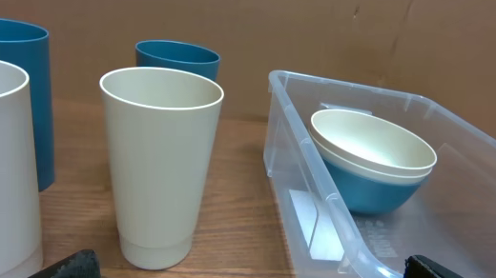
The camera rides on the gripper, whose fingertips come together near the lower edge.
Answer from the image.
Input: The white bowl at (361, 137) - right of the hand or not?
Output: yes
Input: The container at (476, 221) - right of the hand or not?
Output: yes
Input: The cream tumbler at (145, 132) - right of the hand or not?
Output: no
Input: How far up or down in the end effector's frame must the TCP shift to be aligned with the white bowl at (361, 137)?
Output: down by 11.0 cm
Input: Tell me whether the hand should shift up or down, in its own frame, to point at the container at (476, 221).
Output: down
